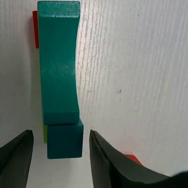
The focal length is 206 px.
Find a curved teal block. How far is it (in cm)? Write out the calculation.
Position in the image: (59, 62)
Edge pixels: (58, 1), (58, 124)
Span in pixels = 124 − 1 = 123 px
Actual span ≈ 7.4 cm
Depth = focal length × actual span / span in pixels = 206 × 7.4 / 123 = 12.4 cm
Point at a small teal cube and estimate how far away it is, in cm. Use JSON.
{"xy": [65, 138], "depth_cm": 14.0}
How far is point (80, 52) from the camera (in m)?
0.17
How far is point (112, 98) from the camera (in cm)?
19.0
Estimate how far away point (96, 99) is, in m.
0.19
